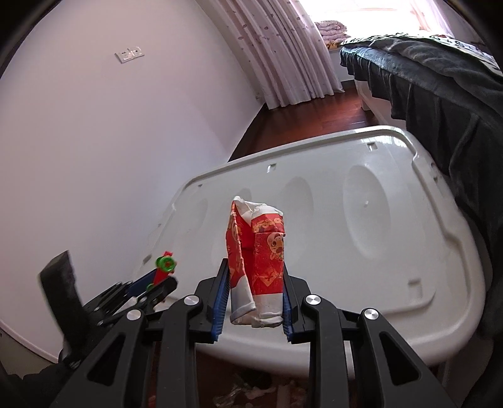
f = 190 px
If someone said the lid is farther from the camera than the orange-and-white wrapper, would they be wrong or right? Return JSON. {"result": "right"}
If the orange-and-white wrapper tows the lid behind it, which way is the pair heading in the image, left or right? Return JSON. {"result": "left"}
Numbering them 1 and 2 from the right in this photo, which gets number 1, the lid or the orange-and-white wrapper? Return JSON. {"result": "the lid"}
